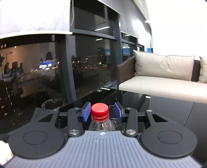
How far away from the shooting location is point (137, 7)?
2953 millimetres

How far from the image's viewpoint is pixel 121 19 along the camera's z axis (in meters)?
2.123

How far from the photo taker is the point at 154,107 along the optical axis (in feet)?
1.579

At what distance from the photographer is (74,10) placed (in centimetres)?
119.5

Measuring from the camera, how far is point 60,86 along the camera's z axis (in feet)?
4.206

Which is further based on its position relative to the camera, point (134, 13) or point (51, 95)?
point (134, 13)

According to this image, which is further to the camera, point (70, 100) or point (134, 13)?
point (134, 13)

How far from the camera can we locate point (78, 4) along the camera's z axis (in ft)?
3.977

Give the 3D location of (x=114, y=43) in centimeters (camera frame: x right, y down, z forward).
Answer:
(28.6, -99.6, 229.4)

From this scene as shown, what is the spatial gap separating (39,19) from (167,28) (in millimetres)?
1818

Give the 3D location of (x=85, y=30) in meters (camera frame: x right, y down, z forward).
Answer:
(-0.309, -0.875, 1.419)

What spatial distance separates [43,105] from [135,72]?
1.384 metres

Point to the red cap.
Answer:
[99, 110]

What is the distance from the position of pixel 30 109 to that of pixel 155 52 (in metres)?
2.075

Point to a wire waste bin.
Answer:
[52, 104]

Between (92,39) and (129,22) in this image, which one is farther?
(129,22)

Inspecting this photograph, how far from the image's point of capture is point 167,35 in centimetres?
119.6

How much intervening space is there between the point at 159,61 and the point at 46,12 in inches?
61.38

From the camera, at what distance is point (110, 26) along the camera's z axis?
2.040 metres
